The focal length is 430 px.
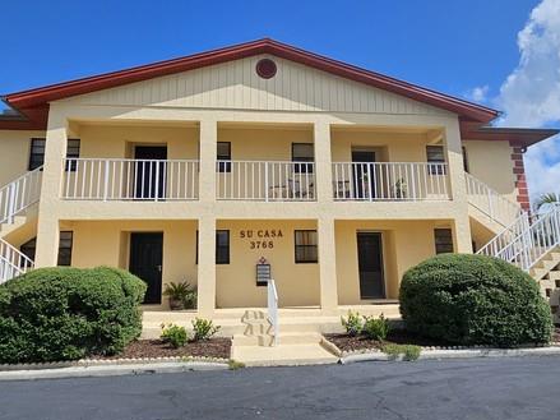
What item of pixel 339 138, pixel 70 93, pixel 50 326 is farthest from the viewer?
pixel 339 138

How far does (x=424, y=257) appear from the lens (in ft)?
43.1

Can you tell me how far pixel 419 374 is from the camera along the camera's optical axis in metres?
6.31

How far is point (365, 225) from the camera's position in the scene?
13013mm

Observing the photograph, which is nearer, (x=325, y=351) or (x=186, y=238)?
(x=325, y=351)

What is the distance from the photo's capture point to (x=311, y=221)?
1230 centimetres

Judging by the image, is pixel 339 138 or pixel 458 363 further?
pixel 339 138

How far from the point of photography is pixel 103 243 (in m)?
12.0

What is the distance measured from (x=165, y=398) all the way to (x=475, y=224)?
10089 millimetres

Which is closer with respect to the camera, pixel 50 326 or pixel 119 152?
pixel 50 326

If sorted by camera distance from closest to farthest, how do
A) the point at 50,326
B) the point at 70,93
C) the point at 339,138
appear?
the point at 50,326, the point at 70,93, the point at 339,138

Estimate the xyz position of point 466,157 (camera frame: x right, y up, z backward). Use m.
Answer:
(6.07, 1.71, -13.99)

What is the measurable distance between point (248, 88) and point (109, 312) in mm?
7041

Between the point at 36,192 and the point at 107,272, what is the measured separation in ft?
16.3

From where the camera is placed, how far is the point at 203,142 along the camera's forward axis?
11.2 m

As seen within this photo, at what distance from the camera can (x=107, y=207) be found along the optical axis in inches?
415

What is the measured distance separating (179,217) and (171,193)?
1.34 metres

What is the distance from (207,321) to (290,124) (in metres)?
5.72

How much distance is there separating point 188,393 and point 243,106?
26.1 ft

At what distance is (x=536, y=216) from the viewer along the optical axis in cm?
1128

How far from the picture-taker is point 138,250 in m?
12.6

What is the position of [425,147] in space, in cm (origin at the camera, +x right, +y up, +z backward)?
(465, 201, -1374)

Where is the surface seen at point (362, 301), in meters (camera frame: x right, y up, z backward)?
(2.45, -2.71, -12.75)
